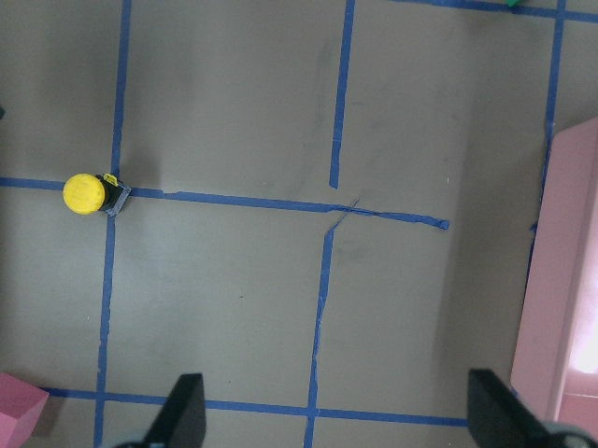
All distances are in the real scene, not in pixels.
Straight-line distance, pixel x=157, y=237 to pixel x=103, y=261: 0.07m.
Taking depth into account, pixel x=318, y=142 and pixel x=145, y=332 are 0.29m apart.
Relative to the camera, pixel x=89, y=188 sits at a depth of 0.40m.
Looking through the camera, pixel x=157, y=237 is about 0.48m away.
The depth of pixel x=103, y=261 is 0.48m.
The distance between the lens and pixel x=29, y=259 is 0.48m.
